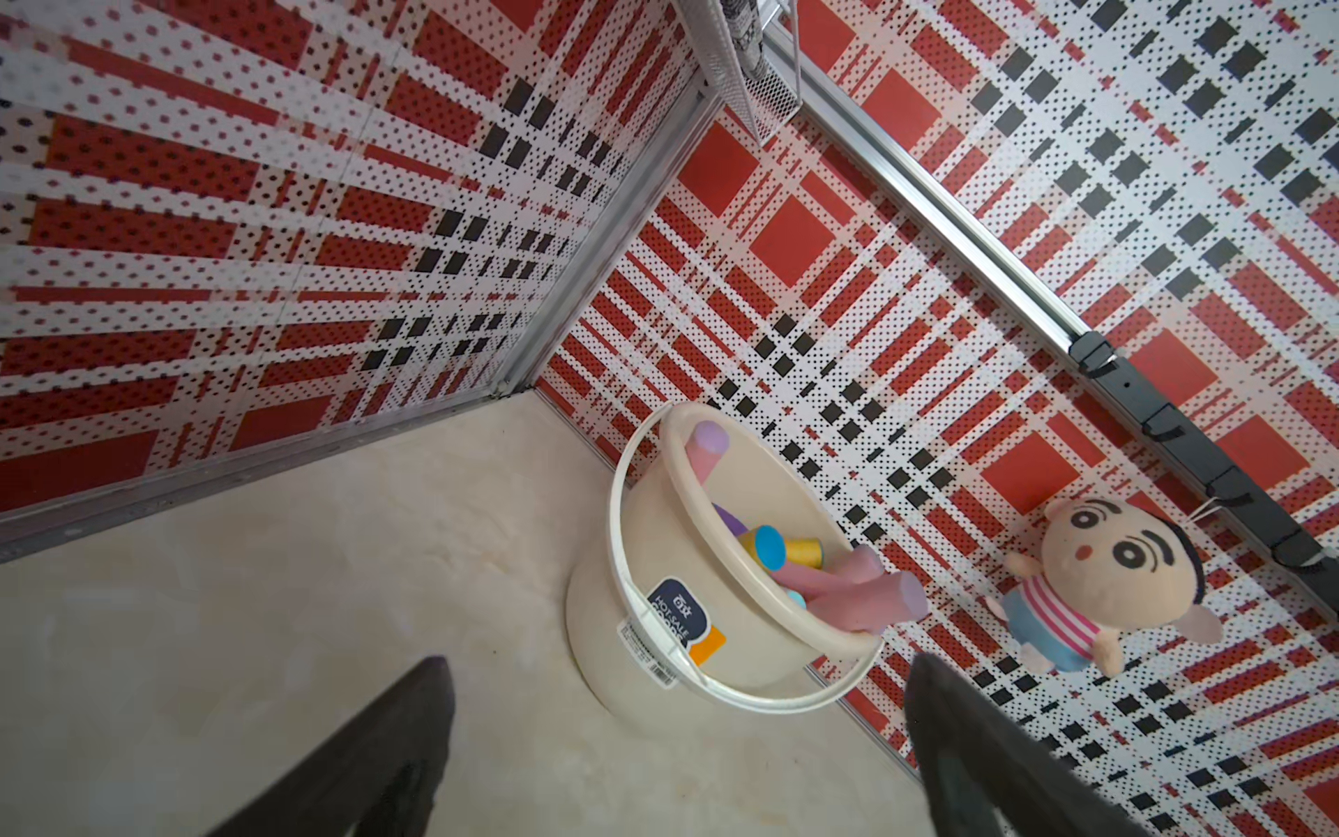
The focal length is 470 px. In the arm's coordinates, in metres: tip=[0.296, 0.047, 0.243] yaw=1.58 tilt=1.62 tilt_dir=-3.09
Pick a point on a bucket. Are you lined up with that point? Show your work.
Bucket: pixel (600, 651)
Where the gripper would land, going straight down: below the image
Offset right in the image ≈ 0.084 m
Offset up in the image ≈ 0.181 m
Image right, in the arm's axes = (cos(yaw), sin(yaw)) = (cos(1.58), sin(1.58)) = (-0.009, 1.000)
Image up, in the arm's axes = (-sin(yaw), cos(yaw)) = (-1.000, -0.009)
Move = offset right × image right + offset up × image up = 0.084 × (-0.009, 1.000) + 0.181 × (-1.000, -0.009) = (-0.182, 0.082) m
Target = tip + move = (0.296, 0.047) + (-0.182, 0.082) = (0.114, 0.129) m
Length of the move = √((-0.182)² + 0.082²) = 0.200 m
Lined up (within 0.02 m)? 0.200 ≥ 0.02, so no
